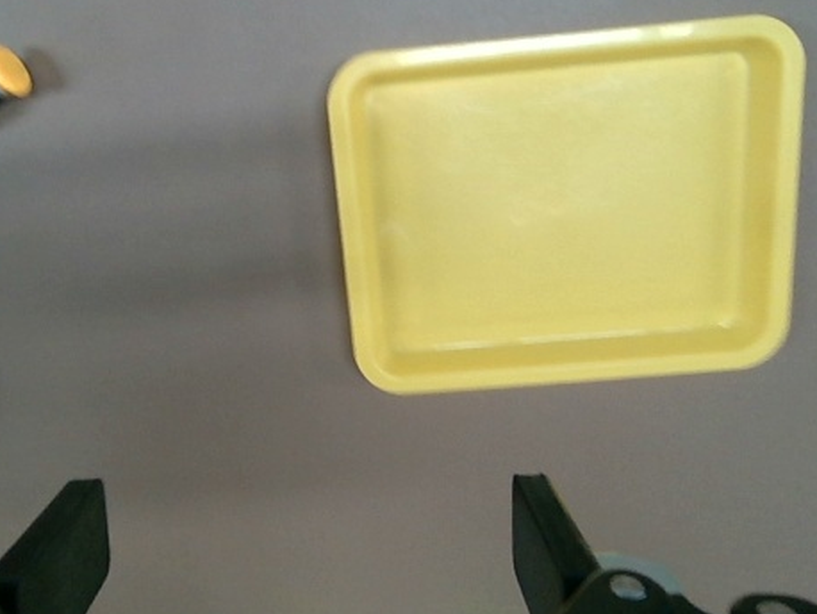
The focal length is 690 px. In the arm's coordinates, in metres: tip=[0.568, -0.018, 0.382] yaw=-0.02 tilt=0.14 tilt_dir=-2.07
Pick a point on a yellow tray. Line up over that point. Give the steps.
Yellow tray: pixel (568, 206)
Spot straight below the gripper: (368, 197)
Offset right in the image ≈ 0.154 m
Offset up in the image ≈ -0.009 m
Image right, in the arm's axes = (cos(yaw), sin(yaw)) = (cos(-0.02), sin(-0.02)) = (1.000, -0.020)
Image up, in the arm's axes = (-sin(yaw), cos(yaw)) = (0.020, 1.000)
Move = offset right * image right + offset up * image up = 0.154 * (1.000, -0.020) + (-0.009) * (0.020, 1.000) = (0.154, -0.012) m
New position = tip + move = (0.568, -0.018) + (0.154, -0.012) = (0.722, -0.030) m
Distance to move = sqrt(0.154^2 + (-0.012)^2) = 0.154 m
Lined up before moving (within 0.02 m)? 0.154 >= 0.02, so no
